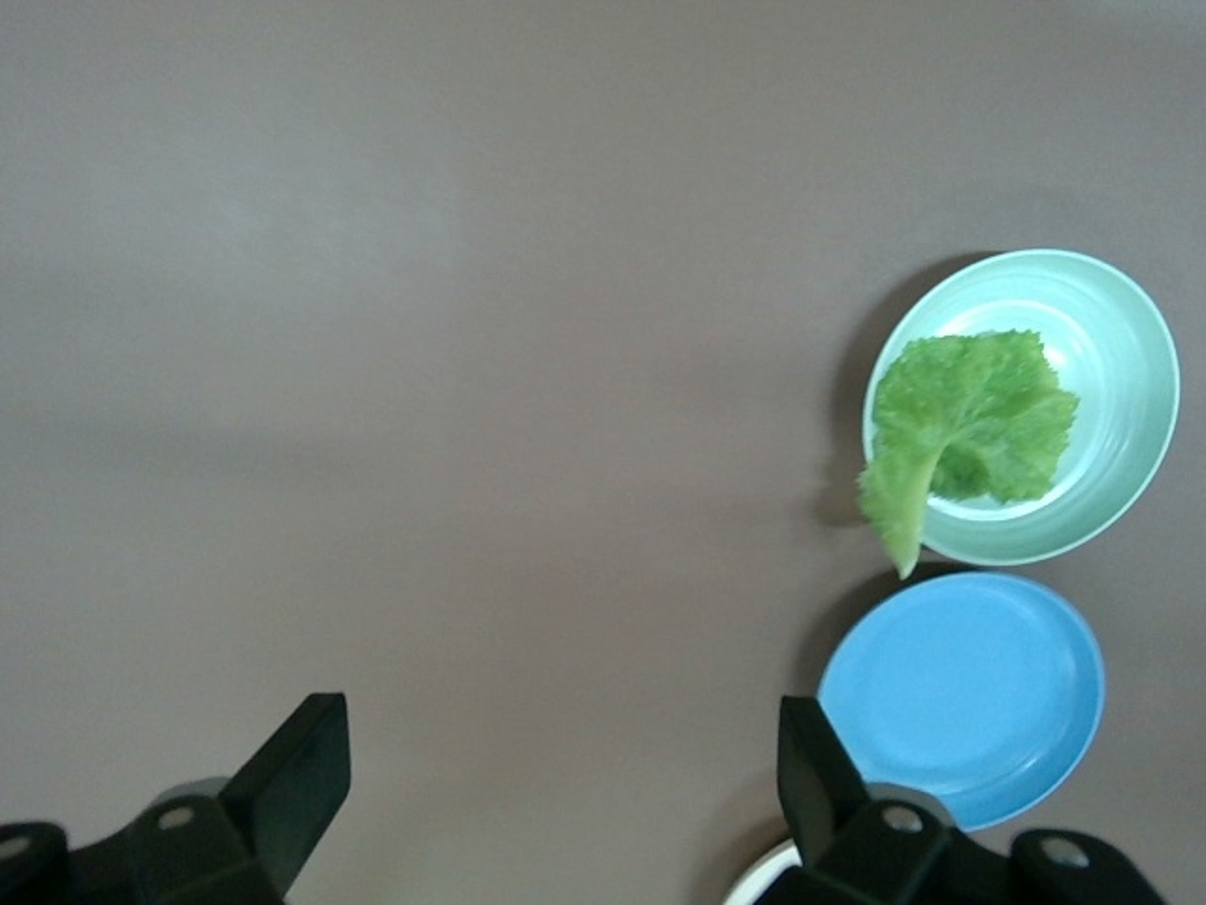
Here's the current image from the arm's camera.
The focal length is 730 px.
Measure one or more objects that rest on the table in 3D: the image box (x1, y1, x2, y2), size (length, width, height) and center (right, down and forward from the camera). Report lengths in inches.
1. light green bowl: [863, 249, 1180, 566]; [7.4, 7.3, 1.0]; [10.5, -1.1, 18.2] in

